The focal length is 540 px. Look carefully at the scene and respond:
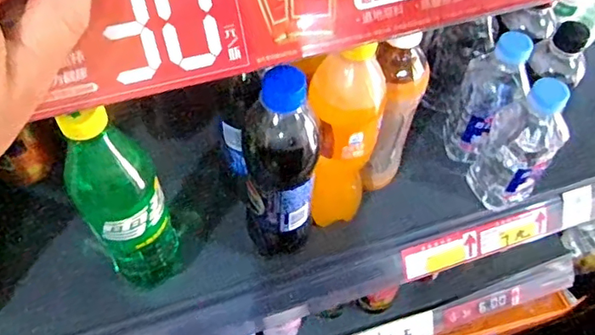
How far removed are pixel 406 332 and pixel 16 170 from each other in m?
0.613

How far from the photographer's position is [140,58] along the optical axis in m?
0.208

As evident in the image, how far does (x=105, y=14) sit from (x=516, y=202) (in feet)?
1.654

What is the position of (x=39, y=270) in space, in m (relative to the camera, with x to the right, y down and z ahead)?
(-0.265, 0.106, 0.553)

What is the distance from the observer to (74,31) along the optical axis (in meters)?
0.183

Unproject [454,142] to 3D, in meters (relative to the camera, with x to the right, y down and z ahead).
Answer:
(0.181, -0.029, 0.622)

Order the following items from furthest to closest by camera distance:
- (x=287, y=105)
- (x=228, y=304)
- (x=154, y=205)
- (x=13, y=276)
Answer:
(x=228, y=304), (x=13, y=276), (x=154, y=205), (x=287, y=105)

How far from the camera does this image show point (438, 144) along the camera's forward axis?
64.1 cm

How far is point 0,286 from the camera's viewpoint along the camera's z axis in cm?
51.8

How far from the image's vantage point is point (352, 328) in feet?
2.728

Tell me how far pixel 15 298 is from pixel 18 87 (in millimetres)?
430

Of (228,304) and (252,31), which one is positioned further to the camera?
(228,304)

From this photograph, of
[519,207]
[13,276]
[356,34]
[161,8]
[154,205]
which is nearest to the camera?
[161,8]

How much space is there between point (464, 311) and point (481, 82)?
472mm

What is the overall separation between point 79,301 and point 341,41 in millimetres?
475

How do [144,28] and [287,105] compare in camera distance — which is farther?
[287,105]

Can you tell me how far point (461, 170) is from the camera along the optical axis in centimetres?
60.9

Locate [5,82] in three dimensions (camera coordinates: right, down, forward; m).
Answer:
(-0.093, -0.027, 0.172)

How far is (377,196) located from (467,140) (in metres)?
0.126

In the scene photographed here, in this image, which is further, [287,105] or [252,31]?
[287,105]

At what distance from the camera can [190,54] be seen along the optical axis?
0.699 feet

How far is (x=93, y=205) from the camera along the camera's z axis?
0.384 m

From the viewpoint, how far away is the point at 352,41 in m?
0.234
